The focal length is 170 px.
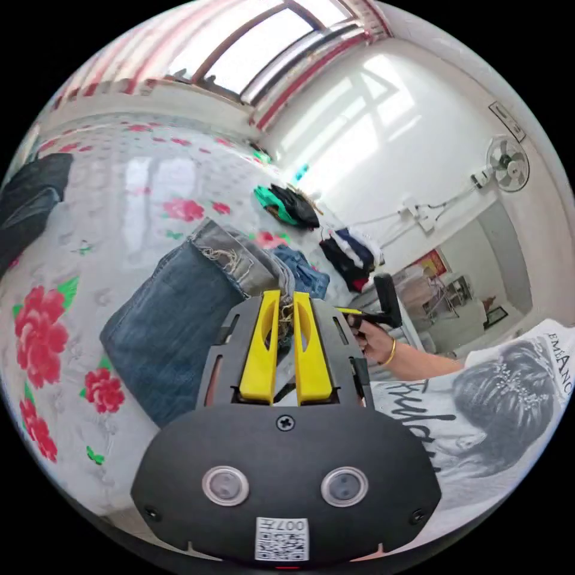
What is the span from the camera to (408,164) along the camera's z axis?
88.8 cm

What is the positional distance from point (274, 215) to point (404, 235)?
105.3cm

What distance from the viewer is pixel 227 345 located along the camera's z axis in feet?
0.254

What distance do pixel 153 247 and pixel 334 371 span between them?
0.439 meters

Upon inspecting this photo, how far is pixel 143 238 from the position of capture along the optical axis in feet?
0.987

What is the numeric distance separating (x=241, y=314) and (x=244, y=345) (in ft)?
0.076

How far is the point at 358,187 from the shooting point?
1191 mm

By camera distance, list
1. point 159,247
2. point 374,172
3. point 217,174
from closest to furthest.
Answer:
point 159,247
point 217,174
point 374,172

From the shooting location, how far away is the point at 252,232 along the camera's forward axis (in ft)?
1.935

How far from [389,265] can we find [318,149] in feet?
4.152

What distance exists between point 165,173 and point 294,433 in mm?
813

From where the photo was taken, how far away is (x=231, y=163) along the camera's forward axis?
0.867m

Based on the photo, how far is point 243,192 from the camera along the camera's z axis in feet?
2.379

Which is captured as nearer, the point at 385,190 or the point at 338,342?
the point at 338,342

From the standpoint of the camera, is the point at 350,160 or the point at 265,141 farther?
the point at 265,141

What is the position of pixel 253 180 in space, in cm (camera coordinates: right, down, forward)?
(-22.3, -68.6, 89.0)

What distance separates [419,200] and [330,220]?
0.755 m

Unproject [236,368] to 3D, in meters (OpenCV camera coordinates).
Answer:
(-0.024, 0.033, 0.068)

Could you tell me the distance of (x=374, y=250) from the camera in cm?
73.7

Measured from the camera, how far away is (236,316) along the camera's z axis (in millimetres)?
96

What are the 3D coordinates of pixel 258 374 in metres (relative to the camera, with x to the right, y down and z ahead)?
(-0.013, 0.035, 0.067)

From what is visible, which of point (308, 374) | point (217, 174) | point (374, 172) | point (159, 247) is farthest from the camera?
point (374, 172)

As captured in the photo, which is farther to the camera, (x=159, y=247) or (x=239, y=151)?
(x=239, y=151)
